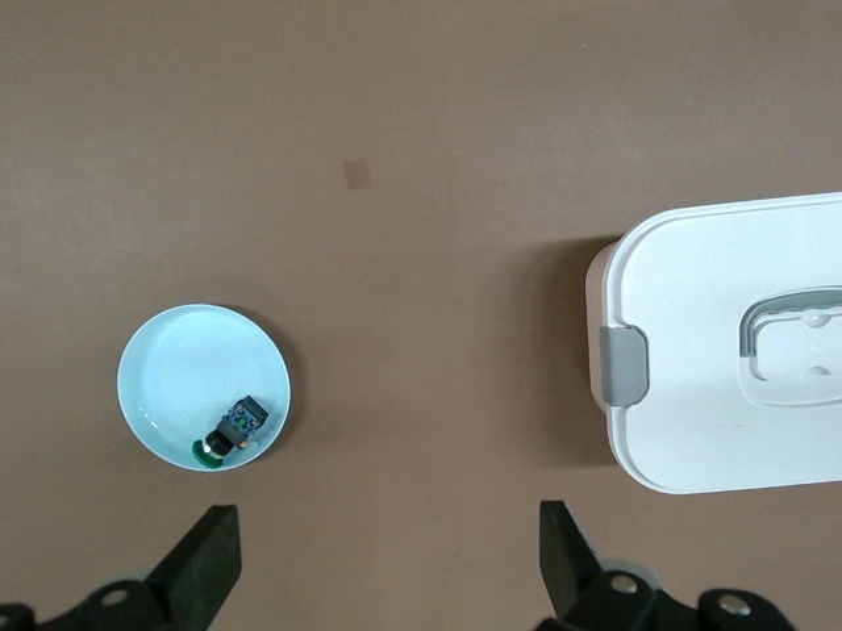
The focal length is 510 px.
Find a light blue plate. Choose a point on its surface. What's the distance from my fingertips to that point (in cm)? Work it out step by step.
Where the fingertips would meet: at (393, 513), depth: about 16.4 cm
Light blue plate: at (198, 358), depth: about 55.6 cm
Forward = object depth - fingertip depth = 55.6 - 16.4 = 39.2 cm
Right of the fingertips: about -23.8 cm
Down from the fingertips: about -2.2 cm
Total distance = sqrt(forward^2 + right^2 + down^2) = sqrt(39.2^2 + (-23.8)^2 + (-2.2)^2) = 45.9 cm
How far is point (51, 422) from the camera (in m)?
0.568
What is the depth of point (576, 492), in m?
0.582
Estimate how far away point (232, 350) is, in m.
0.555
